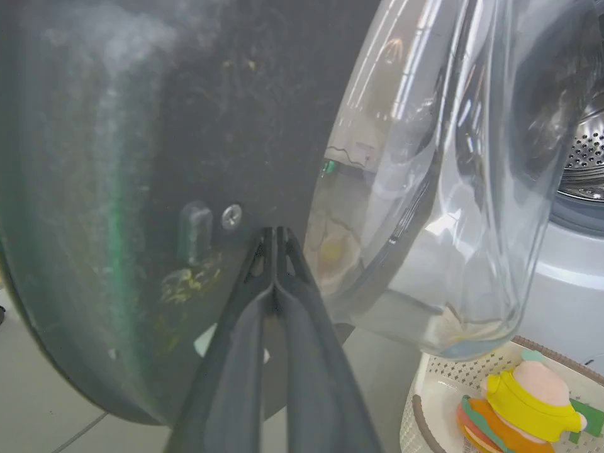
(1) Is the gap between the camera and the surface at [2, 365] smaller than 42 inches?
Solution: yes
(2) which is deeper the surface at [424, 423] or the surface at [382, 419]
Solution: the surface at [382, 419]
(3) The surface at [411, 423] or the surface at [389, 404], which one's closer?
Solution: the surface at [411, 423]
(4) What depth does the camera see the surface at [394, 348] at?
Solution: roughly 24.8 inches
(5) What distance is there between the surface at [424, 423] and the surface at [411, 423]?
Solution: roughly 1.6 inches
(6) Tell me the distance from the viewpoint to the surface at [400, 425].
Solution: roughly 20.4 inches
